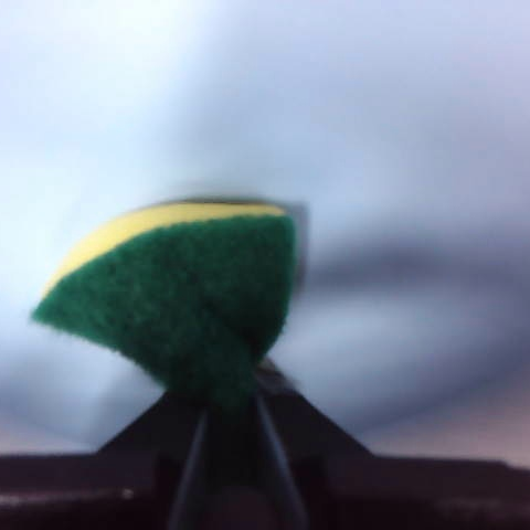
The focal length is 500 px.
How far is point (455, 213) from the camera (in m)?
0.132
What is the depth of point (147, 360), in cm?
10.9
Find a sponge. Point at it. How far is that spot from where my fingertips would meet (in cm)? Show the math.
Where the fingertips would meet: pixel (230, 359), depth ~ 13.4 cm
Sponge: pixel (179, 286), depth ~ 11.0 cm
Ahead = object depth - fingertip depth = 11.0 - 13.4 = -2.4 cm
Right of the fingertips ~ -1.1 cm
Down from the fingertips ~ -2.1 cm
Distance = sqrt(ahead**2 + right**2 + down**2) = sqrt((-2.4)**2 + (-1.1)**2 + (-2.1)**2) = 3.4 cm
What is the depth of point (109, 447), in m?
0.081
